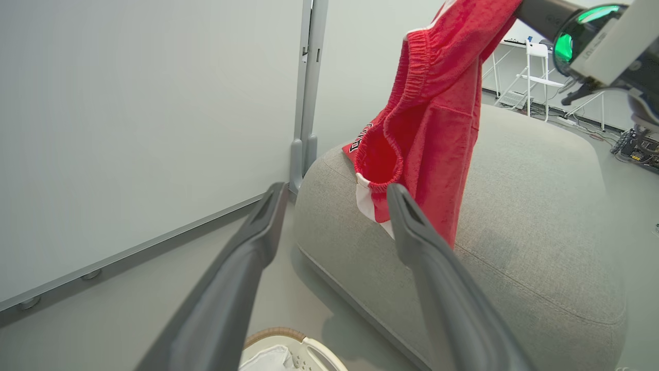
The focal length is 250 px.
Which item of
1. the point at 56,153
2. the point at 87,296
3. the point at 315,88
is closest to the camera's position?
the point at 56,153

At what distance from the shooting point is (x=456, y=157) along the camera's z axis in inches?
9.60

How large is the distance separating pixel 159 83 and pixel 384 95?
2.705 feet

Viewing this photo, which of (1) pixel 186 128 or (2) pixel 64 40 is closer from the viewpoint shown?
(2) pixel 64 40

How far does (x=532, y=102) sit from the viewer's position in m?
2.983

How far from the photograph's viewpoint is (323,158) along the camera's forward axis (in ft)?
1.746

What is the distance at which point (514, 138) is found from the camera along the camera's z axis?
69.5 centimetres

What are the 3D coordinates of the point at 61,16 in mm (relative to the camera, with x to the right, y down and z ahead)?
(-384, -228, 326)

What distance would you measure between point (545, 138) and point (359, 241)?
2.385ft

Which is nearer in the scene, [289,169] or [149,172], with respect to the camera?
[149,172]

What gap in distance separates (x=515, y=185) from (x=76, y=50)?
760 millimetres

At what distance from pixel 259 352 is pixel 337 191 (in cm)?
29.0

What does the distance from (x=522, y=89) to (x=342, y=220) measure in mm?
3600

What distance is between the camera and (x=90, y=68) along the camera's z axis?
0.377 m

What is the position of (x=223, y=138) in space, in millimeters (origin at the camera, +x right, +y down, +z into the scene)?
(-260, -93, 608)

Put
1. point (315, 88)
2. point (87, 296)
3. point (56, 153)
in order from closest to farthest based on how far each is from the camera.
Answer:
1. point (56, 153)
2. point (87, 296)
3. point (315, 88)

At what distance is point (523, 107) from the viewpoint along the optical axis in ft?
9.702

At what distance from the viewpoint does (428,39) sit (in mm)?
217

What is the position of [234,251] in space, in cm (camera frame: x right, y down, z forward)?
(-2.7, 2.1, 7.1)

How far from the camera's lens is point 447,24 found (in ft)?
0.696

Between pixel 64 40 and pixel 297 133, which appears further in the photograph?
pixel 297 133

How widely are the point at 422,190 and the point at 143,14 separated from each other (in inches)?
20.22

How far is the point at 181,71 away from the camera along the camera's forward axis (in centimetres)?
47.8
